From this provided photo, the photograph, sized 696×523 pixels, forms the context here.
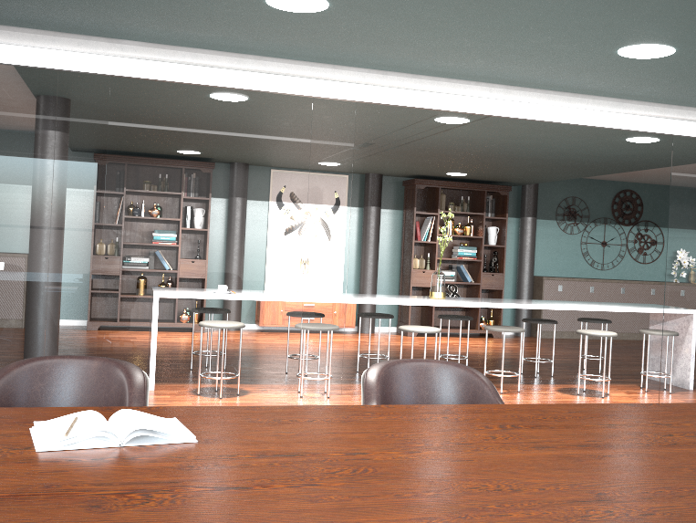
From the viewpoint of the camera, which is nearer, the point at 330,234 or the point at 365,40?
the point at 365,40

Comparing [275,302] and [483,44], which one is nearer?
[483,44]

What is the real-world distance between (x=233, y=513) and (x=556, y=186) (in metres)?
10.6

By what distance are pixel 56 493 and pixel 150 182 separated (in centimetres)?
304

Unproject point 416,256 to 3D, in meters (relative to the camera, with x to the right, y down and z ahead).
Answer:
(0.90, -0.07, 10.60)

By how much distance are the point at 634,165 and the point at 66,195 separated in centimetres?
575

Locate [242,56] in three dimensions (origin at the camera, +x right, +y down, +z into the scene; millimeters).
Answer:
(-536, -1042, 4109)

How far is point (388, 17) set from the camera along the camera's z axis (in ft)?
10.8

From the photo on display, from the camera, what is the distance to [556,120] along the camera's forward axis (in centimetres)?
466

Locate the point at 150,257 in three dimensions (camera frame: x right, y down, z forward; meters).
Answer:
(-0.99, -0.02, 4.11)

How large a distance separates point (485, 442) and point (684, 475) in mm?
384

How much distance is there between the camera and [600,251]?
11.4 meters

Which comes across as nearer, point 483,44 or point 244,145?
point 483,44

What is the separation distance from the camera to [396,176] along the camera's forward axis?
34.5ft

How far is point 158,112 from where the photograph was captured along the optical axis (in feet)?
13.4

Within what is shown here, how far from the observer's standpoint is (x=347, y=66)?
4252mm

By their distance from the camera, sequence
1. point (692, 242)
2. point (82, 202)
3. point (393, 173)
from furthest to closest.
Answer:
point (393, 173), point (692, 242), point (82, 202)

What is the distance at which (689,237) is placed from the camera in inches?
195

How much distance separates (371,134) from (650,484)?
5.53 meters

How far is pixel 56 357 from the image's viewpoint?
2169 mm

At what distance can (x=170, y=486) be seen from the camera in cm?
127

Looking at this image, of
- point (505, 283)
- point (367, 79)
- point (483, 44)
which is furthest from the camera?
point (505, 283)

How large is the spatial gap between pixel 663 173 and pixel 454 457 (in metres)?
9.59
